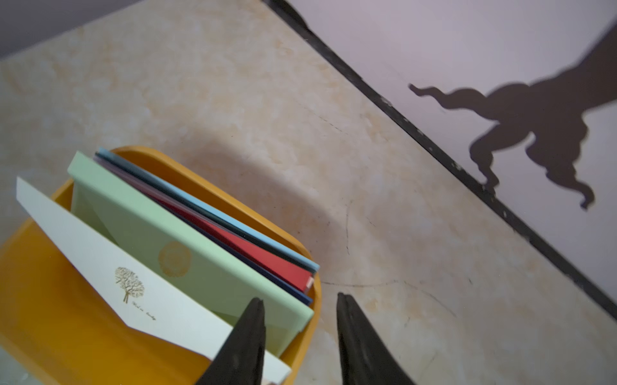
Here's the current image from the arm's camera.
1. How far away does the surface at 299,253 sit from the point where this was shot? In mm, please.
192 mm
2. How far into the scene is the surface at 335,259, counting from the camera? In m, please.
0.254 m
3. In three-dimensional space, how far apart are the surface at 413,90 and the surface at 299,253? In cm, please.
29.0 cm
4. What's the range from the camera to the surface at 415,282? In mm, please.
254 mm
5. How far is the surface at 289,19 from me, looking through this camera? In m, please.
0.404 m
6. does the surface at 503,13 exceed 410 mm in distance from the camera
no
